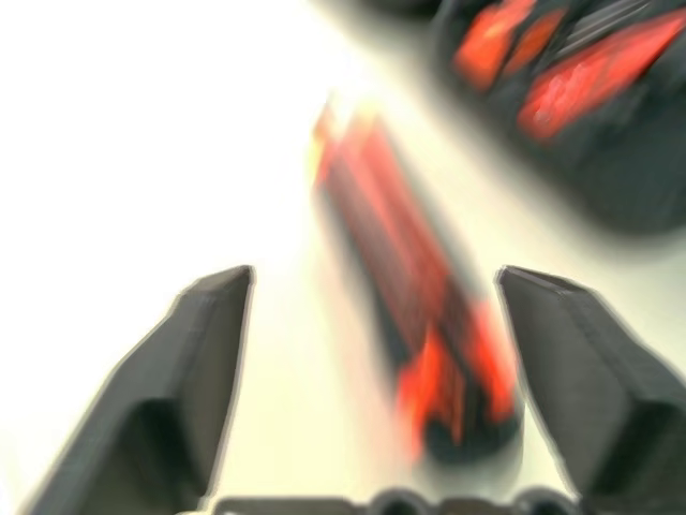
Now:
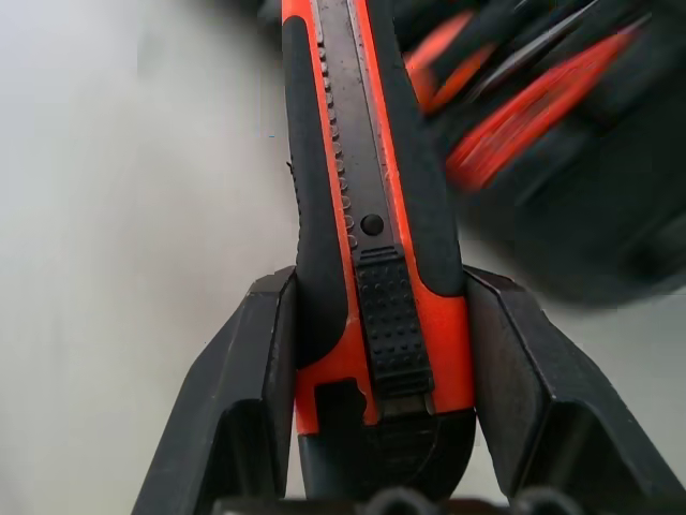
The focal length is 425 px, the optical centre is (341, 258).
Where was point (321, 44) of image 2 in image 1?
out of view
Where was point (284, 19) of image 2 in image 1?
out of view
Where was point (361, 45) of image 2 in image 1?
out of view
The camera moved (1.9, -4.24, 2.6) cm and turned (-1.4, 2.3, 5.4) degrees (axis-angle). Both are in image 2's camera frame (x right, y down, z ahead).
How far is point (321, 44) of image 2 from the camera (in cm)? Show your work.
Same point in image 1: out of view, so can't triangulate
Estimated depth ≈ 10.7 cm
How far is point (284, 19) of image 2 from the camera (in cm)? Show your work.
Same point in image 1: out of view, so can't triangulate
Estimated depth ≈ 11.1 cm
